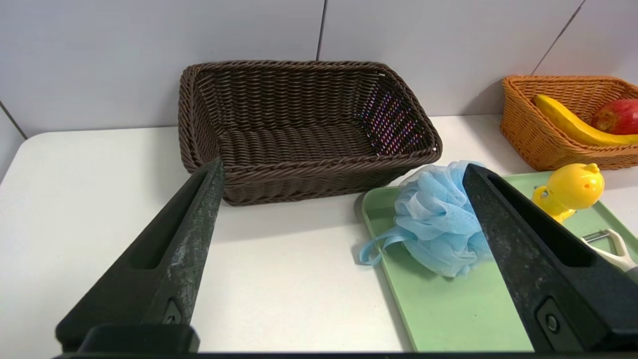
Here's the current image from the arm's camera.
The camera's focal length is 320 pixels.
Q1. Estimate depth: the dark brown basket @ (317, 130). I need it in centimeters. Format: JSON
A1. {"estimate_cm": 50.2}

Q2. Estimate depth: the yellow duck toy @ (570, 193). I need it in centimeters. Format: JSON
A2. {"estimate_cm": 36.0}

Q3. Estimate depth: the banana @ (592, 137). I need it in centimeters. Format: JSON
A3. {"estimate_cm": 54.8}

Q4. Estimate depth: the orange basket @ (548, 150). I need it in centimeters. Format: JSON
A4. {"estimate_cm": 48.7}

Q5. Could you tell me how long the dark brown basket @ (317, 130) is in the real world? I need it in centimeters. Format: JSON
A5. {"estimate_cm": 29.6}

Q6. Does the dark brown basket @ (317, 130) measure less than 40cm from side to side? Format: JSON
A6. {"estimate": true}

